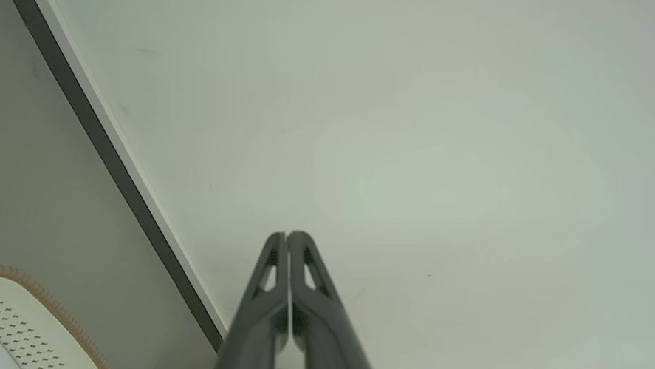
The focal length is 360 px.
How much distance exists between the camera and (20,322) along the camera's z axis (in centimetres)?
35.8

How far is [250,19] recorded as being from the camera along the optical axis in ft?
1.948

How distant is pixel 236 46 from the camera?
24.04 inches

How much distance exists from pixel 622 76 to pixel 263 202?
0.652m

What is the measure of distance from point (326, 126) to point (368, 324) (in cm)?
51.8

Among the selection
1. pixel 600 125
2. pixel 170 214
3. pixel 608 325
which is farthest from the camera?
pixel 608 325

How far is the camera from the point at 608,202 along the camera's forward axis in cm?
74.3

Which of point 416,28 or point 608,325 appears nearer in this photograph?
point 416,28

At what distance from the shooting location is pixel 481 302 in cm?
86.2

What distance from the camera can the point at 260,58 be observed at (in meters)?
0.620

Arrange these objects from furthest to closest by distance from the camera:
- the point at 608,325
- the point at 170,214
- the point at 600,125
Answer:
the point at 608,325
the point at 170,214
the point at 600,125

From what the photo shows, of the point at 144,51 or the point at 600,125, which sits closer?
the point at 144,51

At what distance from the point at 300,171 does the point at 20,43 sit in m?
0.538

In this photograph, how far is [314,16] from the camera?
23.46 inches

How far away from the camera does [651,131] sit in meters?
0.679

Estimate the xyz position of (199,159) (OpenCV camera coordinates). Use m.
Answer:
(-0.255, -0.051, 0.698)

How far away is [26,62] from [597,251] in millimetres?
1150

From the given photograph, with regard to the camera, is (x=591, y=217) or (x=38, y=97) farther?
(x=591, y=217)

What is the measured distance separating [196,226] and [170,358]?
0.314 meters

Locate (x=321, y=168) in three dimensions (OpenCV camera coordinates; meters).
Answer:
(-0.013, -0.030, 0.712)

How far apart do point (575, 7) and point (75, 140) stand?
867 mm

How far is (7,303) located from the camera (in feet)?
1.116

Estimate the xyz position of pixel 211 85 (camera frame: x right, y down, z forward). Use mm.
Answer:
(-206, -177, 636)
